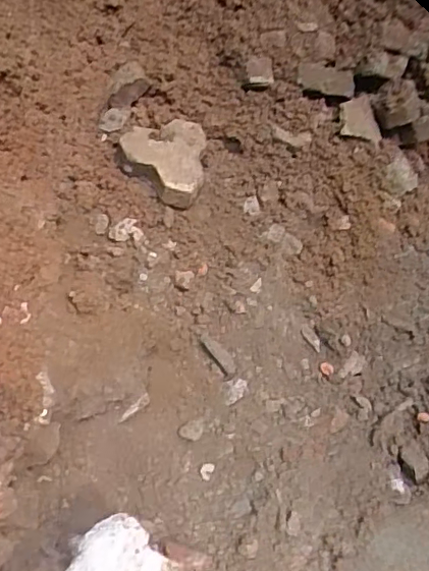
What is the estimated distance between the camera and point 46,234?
1.040m

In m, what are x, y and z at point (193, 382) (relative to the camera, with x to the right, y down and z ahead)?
(-0.037, 0.167, 1.019)

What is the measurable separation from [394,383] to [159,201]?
551 millimetres

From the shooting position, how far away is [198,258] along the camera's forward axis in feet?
3.621

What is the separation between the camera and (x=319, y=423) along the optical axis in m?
1.028

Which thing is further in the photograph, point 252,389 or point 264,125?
point 264,125

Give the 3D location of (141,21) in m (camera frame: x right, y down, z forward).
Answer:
(-0.157, -0.566, 1.272)

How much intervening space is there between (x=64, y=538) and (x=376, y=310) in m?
0.689

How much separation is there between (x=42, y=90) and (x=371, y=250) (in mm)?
740

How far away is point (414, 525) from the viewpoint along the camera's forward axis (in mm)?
896

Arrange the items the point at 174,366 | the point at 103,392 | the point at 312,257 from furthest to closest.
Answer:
1. the point at 312,257
2. the point at 174,366
3. the point at 103,392

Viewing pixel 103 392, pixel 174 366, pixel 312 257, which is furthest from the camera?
pixel 312 257

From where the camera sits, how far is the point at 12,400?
78.7 cm

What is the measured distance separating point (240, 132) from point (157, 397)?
1.836 ft

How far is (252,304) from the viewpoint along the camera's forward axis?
1.094 meters

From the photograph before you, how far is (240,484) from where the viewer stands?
37.34 inches

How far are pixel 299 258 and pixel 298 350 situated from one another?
0.184 meters

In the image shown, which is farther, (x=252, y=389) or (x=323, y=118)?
(x=323, y=118)

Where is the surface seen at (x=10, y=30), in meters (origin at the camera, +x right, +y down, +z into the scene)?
(-0.432, -0.542, 1.257)

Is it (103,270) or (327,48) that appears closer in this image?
(103,270)

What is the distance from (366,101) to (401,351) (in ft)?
1.728

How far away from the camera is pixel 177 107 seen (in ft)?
3.930

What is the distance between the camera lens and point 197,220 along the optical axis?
112.5 cm
